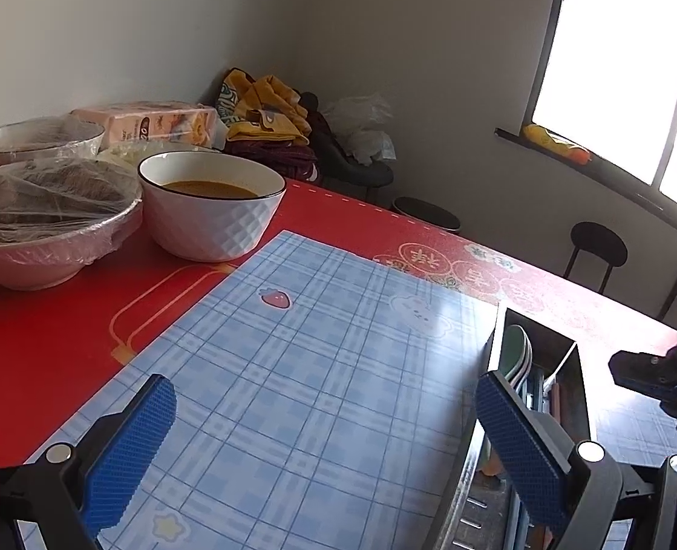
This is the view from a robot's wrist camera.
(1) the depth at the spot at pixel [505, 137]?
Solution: 110.1cm
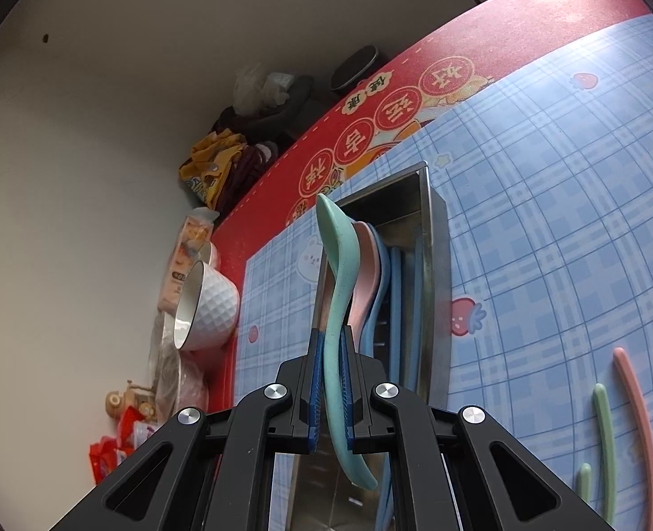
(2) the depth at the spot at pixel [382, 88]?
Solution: 32.2cm
